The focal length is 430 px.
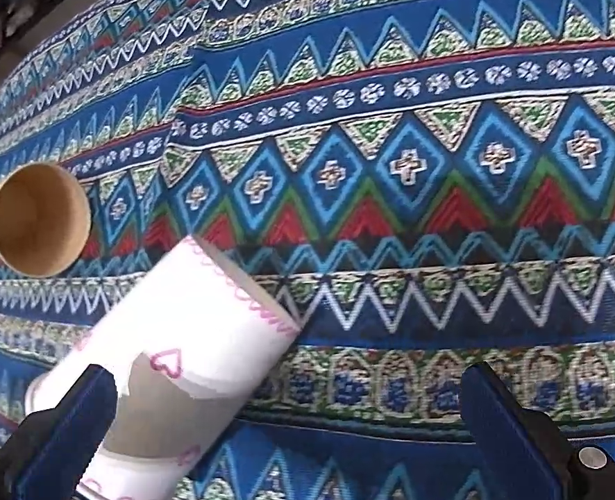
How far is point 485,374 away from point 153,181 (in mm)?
202

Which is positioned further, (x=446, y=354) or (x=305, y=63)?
(x=305, y=63)

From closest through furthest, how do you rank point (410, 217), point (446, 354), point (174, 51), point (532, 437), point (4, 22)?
1. point (532, 437)
2. point (446, 354)
3. point (410, 217)
4. point (174, 51)
5. point (4, 22)

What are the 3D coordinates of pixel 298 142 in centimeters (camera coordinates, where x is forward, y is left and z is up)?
(19.8, 0.4, 5.1)

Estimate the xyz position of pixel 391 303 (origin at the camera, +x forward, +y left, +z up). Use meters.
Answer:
(0.155, -0.031, -0.020)

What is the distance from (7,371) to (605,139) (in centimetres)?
38.8

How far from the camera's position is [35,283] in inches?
10.44

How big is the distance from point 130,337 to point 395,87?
15.3cm

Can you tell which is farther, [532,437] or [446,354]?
[446,354]

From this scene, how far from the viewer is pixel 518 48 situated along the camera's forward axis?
16.3 centimetres

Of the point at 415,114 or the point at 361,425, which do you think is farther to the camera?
the point at 415,114

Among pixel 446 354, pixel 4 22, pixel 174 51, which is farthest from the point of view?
pixel 4 22

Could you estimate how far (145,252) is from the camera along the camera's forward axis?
21.2cm

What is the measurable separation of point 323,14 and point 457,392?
0.209 m

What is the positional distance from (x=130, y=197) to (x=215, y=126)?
6.9cm

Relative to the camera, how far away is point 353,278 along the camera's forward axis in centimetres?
16.5

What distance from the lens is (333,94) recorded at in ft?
0.651

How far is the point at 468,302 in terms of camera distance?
0.469ft

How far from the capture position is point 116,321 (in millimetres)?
133

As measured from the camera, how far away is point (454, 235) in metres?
0.154

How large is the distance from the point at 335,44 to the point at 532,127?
0.113 m

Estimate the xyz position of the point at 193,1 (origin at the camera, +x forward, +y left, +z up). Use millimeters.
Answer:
(293, 89, 201)

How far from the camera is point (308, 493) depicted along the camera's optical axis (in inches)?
5.72
